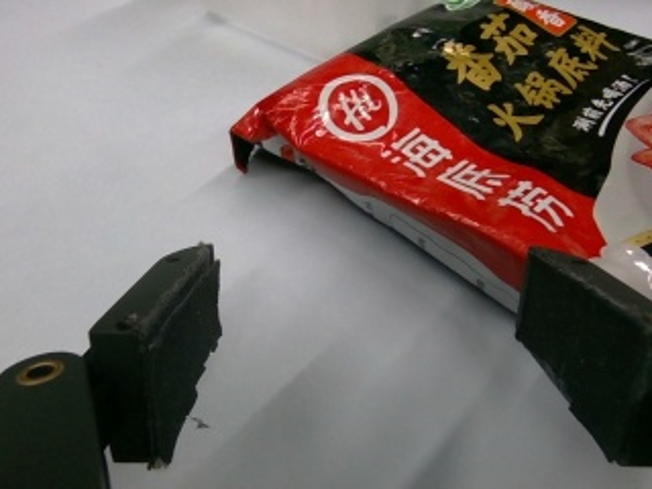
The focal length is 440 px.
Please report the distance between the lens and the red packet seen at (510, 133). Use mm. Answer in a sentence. From the lens, the red packet seen at (510, 133) is about 149 mm away.
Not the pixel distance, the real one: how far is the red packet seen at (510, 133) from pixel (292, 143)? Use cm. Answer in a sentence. Measured in 3D, the distance from the red packet seen at (510, 133) to pixel (292, 143) is 7 cm.
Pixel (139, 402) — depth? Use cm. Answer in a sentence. From where the picture was taken, pixel (139, 402) is about 7 cm away.
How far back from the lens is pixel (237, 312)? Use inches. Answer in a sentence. The range from the camera to pixel (237, 312) is 6 in.
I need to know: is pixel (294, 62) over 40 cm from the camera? no
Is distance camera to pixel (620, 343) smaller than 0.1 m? yes
